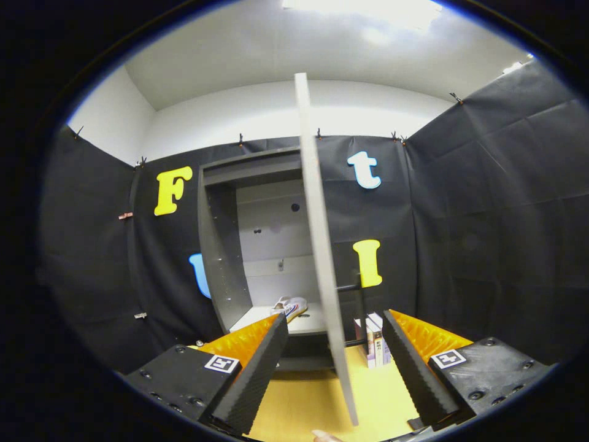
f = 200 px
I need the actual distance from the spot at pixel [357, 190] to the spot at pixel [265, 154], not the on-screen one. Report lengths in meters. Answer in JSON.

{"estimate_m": 0.63}

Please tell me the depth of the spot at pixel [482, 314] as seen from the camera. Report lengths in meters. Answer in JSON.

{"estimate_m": 0.49}

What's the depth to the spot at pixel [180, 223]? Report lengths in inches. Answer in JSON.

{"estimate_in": 36}

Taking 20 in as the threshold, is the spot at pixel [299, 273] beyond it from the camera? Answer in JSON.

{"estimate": true}

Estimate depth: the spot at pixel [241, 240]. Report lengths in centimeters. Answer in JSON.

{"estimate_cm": 80}

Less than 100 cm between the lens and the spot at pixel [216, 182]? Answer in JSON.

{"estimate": true}

